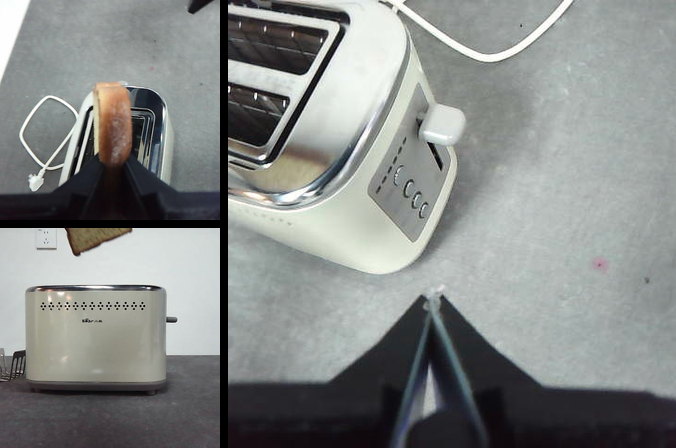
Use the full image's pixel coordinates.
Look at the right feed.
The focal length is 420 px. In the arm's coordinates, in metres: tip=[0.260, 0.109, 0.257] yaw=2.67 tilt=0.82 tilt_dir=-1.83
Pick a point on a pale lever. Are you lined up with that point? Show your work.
Pale lever: pixel (441, 124)
Where the gripper would land if lowered vertically: (503, 383)
Gap right in the image ≈ -0.021 m
Gap up in the image ≈ 0.154 m
Image right, in the arm's axes = (cos(yaw), sin(yaw)) = (cos(2.67), sin(2.67)) = (-0.891, 0.454)
Image up, in the arm's axes = (-sin(yaw), cos(yaw)) = (-0.454, -0.891)
Move = gap right · image right + gap up · image up = -0.021 · (-0.891, 0.454) + 0.154 · (-0.454, -0.891) = (-0.051, -0.147) m
Target = tip + move = (0.260, 0.109) + (-0.051, -0.147) = (0.209, -0.038) m
Distance to move = √((-0.051)² + (-0.147)²) = 0.156 m
Lined up (within 0.02 m)? 0.156 ≥ 0.02, so no
